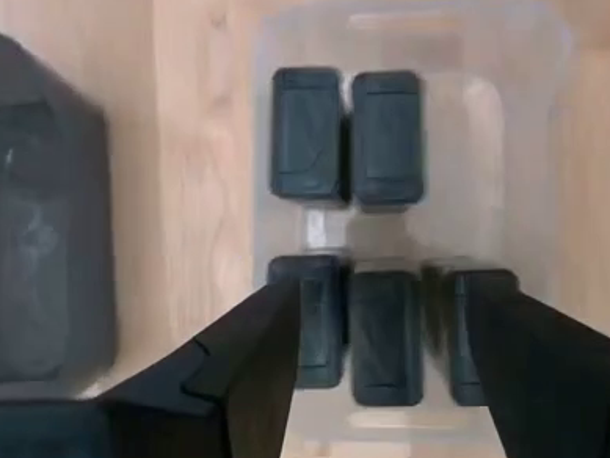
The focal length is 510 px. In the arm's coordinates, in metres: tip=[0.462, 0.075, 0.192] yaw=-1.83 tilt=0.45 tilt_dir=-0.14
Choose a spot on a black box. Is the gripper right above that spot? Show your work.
Black box: pixel (386, 127)
Spot straight below the gripper: (373, 287)
Error right in the image: about 0.007 m
Error up in the image: about 0.068 m
Image right, in the arm's axes = (cos(yaw), sin(yaw)) = (cos(-1.83), sin(-1.83)) = (-0.256, -0.967)
Image up, in the arm's axes = (-sin(yaw), cos(yaw)) = (0.967, -0.256)
Move = error right * image right + error up * image up = 0.007 * (-0.256, -0.967) + 0.068 * (0.967, -0.256) = (0.064, -0.024) m
Target = tip + move = (0.462, 0.075) + (0.064, -0.024) = (0.526, 0.051) m
Length of the move = sqrt(0.064^2 + (-0.024)^2) = 0.068 m
Lined up (within 0.02 m)? 0.068 >= 0.02, so no
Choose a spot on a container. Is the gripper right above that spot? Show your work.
Container: pixel (483, 46)
Spot straight below the gripper: (373, 287)
Error right in the image: about 0.069 m
Error up in the image: about 0.139 m
Image right, in the arm's axes = (cos(yaw), sin(yaw)) = (cos(-1.83), sin(-1.83)) = (-0.256, -0.967)
Image up, in the arm's axes = (-sin(yaw), cos(yaw)) = (0.967, -0.256)
Move = error right * image right + error up * image up = 0.069 * (-0.256, -0.967) + 0.139 * (0.967, -0.256) = (0.117, -0.102) m
Target = tip + move = (0.462, 0.075) + (0.117, -0.102) = (0.579, -0.027) m
Length of the move = sqrt(0.117^2 + (-0.102)^2) = 0.155 m
Lined up (within 0.02 m)? 0.155 >= 0.02, so no
